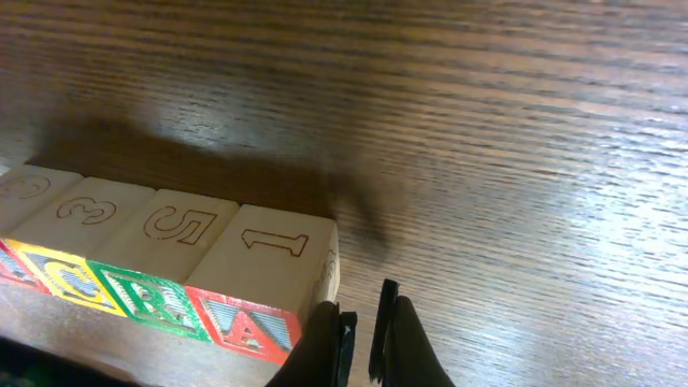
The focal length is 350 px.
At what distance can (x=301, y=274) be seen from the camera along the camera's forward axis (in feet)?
0.276

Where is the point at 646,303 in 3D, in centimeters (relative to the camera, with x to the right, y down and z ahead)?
(7.6, 2.7, 8.6)

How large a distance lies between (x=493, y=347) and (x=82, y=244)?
0.422 feet

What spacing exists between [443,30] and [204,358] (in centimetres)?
21.3

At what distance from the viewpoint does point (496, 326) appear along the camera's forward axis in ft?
0.354

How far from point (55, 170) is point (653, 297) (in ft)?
0.599

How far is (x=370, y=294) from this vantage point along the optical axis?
0.116 m

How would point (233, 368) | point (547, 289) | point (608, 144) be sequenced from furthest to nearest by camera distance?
point (233, 368)
point (547, 289)
point (608, 144)

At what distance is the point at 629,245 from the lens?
0.252 feet

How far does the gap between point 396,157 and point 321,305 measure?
0.130 feet

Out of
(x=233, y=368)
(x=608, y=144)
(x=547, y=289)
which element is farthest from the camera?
(x=233, y=368)

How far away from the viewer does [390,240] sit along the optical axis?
97mm

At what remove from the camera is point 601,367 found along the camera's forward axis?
0.347 feet

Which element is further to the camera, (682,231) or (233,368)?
(233,368)

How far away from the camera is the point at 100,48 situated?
0.084m

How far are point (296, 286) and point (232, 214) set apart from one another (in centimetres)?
3.2

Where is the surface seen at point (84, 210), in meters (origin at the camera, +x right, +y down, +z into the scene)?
(-0.078, 0.005, 0.105)

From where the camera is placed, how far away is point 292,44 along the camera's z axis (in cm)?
7.0

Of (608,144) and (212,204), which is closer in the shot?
(608,144)

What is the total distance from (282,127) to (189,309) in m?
0.052

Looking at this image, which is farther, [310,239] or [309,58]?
[310,239]

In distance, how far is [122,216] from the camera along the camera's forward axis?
4.00 inches

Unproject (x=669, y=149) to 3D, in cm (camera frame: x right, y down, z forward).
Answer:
(5.9, -0.8, 6.3)
